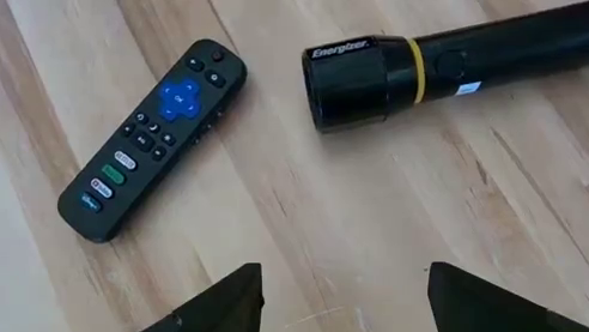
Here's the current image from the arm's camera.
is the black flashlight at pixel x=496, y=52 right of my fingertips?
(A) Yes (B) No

A

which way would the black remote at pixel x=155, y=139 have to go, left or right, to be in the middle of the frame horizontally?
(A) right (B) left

A

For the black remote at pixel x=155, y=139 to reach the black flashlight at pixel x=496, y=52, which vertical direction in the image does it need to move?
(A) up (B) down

A

